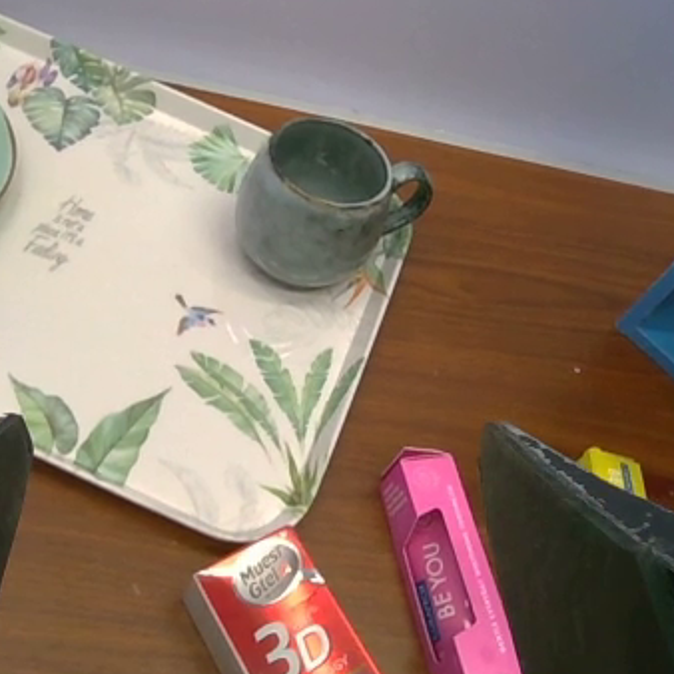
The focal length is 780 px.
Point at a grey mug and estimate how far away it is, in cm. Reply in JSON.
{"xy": [332, 220], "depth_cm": 45.8}
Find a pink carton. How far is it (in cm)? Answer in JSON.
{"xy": [465, 633], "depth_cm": 38.1}
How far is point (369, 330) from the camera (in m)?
0.508
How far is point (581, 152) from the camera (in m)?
0.697
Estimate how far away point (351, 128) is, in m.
0.501
